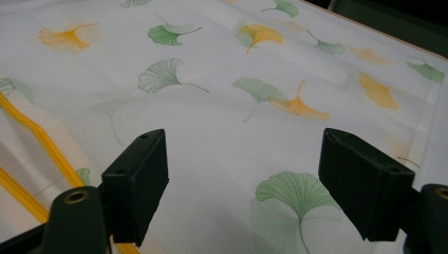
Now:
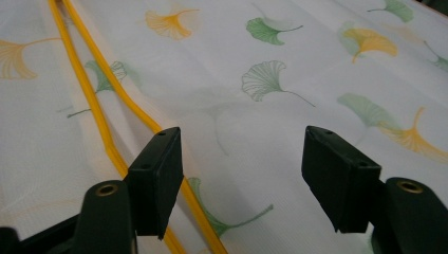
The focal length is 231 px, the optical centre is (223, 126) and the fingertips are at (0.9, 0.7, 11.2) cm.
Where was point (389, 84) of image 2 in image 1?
[278, 66]
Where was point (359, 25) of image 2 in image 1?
[251, 22]
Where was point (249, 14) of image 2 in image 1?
[151, 23]
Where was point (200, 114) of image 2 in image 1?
[95, 113]
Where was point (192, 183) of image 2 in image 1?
[81, 174]
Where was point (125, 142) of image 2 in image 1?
[11, 152]
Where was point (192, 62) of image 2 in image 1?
[89, 70]
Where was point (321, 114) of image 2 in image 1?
[216, 98]
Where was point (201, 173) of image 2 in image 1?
[91, 163]
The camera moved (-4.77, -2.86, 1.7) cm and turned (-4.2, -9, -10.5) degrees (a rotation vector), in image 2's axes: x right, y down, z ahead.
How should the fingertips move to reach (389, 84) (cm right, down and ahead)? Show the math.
Same point in image 1: (278, 66)
Lens distortion: small
Corrected for the turn = (278, 66) rotated by (4.2, 9, 10.5) degrees = (332, 59)
Shift in x = 332 - 389 = -57 px
Pixels from centre = 332 - 223 = 109 px
Depth = (focal length · move right - pixels from centre · move ahead) / shift = (231 · (-4.77) - 109 · 1.7) / (-57) = (-1101.87 - 185.3) / (-57) = -1287.17 / (-57) = 22.6 cm
Right of the camera ≈ 16.5 cm
Down from the camera ≈ -4.2 cm
From the fingertips = (right, down, depth) - fingertips = (16.5, -4.2, 22.6) - (0.9, 0.7, 11.2) = (15.6, -4.9, 11.4) cm
Between the fingers? no
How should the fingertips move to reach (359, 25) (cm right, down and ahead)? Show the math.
Same point in image 1: (251, 22)
Lens distortion: small
Corrected for the turn = (251, 22) rotated by (4.2, 9, 10.5) degrees = (312, 7)
Shift in x = 312 - 359 = -47 px
Pixels from centre = 312 - 223 = 89 px
Depth = (focal length · move right - pixels from centre · move ahead) / shift = (231 · (-4.77) - 89 · 1.7) / (-47) = (-1101.87 - 151.3) / (-47) = -1253.17 / (-47) = 26.7 cm
Right of the camera ≈ 16.0 cm
Down from the camera ≈ -11.8 cm
From the fingertips = (right, down, depth) - fingertips = (16.0, -11.8, 26.7) - (0.9, 0.7, 11.2) = (15.1, -12.5, 15.5) cm
Between the fingers? no
